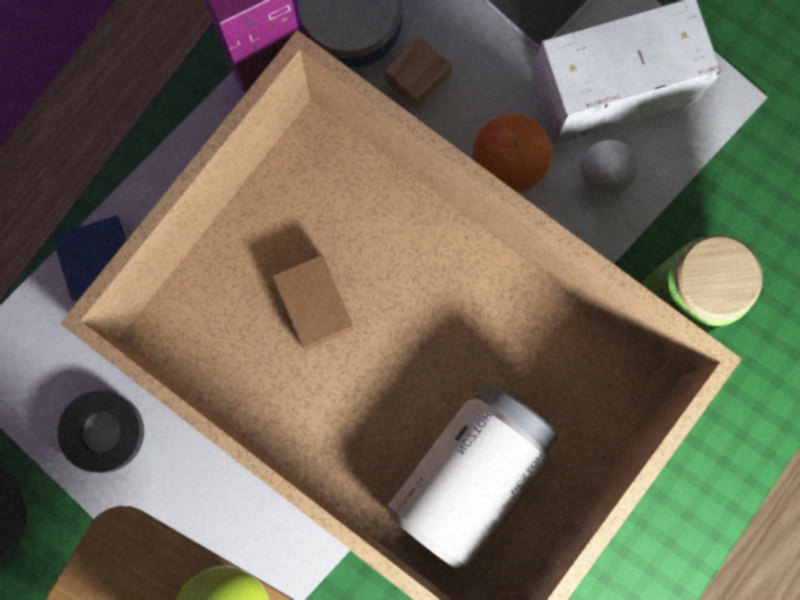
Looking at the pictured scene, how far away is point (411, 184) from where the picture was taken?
0.987 metres

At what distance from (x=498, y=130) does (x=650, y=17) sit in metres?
0.138

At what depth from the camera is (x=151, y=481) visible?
0.956 metres

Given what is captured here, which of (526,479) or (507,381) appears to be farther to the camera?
(507,381)

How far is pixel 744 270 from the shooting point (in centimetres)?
84.8

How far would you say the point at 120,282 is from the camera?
2.866 feet

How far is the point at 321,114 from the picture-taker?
3.261ft

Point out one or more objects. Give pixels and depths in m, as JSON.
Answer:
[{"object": "box", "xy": [624, 70], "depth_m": 0.925}, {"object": "block", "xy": [417, 72], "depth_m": 0.975}]

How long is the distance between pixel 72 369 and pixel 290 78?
0.280m

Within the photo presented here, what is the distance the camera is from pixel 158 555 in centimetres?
81.5

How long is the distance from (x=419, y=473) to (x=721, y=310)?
240 mm

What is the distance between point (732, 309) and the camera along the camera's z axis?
0.845 metres

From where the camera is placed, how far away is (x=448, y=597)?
3.057 feet

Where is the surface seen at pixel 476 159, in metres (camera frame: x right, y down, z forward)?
(0.058, -0.106, 0.953)

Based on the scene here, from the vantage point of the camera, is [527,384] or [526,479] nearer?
[526,479]

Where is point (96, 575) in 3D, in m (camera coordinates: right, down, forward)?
(-0.196, 0.177, 0.813)

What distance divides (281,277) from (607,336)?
0.254 m

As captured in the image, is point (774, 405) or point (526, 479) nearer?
point (526, 479)
